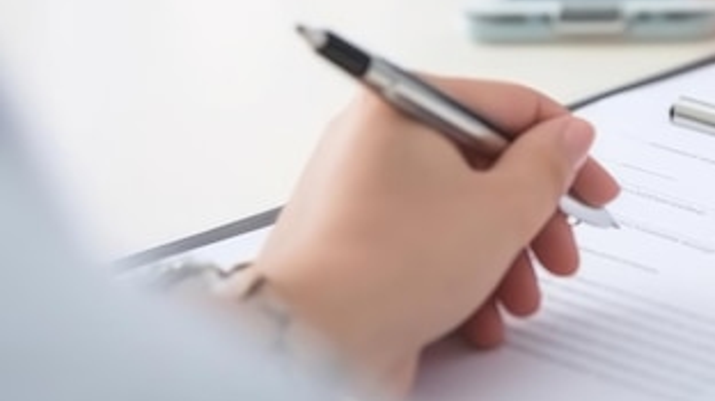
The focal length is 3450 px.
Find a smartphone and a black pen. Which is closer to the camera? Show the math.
Smartphone: pixel (617, 1), depth ≈ 151.7 cm
Black pen: pixel (434, 108), depth ≈ 118.3 cm
Compare the depths: 118.3 < 151.7
Answer: black pen
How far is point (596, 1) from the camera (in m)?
1.516
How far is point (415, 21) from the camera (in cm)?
155.3
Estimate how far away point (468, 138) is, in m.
1.196
